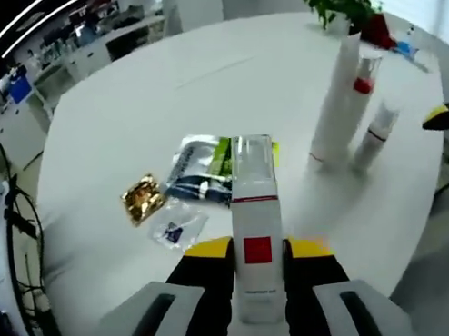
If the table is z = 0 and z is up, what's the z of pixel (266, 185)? about 5.1 inches
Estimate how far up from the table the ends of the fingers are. about 4.0 inches
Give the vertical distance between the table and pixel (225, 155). about 0.0 inches
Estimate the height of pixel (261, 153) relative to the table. about 5.3 inches
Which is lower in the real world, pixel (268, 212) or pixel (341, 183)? pixel (341, 183)
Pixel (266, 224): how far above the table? about 4.8 inches
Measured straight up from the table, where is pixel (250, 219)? about 4.8 inches
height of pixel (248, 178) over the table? about 5.1 inches
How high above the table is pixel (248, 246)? about 4.6 inches
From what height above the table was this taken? about 9.0 inches
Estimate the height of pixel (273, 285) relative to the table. about 4.3 inches
